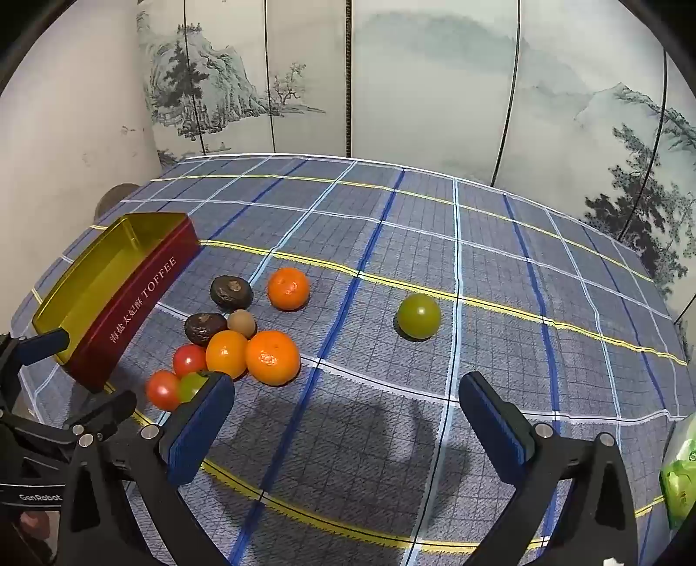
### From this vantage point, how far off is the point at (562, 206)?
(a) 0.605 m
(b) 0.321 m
a

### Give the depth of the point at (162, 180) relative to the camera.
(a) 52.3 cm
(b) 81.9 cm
a

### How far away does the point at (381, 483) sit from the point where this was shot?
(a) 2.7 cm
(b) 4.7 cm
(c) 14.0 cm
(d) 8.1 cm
c

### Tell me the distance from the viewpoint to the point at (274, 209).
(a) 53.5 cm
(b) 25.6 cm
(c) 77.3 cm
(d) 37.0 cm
d

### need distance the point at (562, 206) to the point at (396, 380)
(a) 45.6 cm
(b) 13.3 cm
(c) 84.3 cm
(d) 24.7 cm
c

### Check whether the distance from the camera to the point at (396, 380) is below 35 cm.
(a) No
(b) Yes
b

